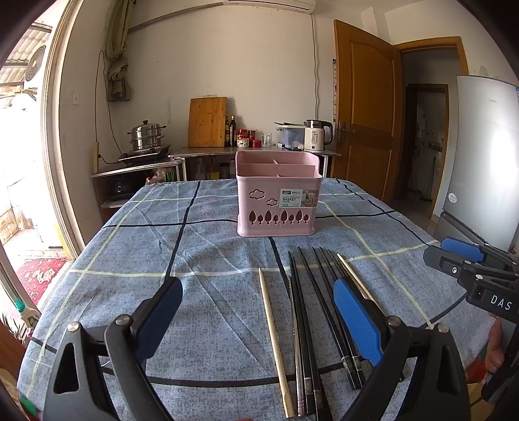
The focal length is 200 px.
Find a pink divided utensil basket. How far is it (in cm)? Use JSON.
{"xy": [277, 198], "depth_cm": 33.4}
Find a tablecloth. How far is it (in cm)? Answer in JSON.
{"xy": [201, 259], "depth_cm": 29.1}
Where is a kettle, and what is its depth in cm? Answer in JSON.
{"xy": [316, 134], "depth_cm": 125.6}
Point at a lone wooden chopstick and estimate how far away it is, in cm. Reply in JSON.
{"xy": [271, 327], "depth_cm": 19.0}
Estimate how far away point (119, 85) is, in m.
1.085
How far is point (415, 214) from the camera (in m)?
2.212
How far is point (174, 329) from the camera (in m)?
0.180
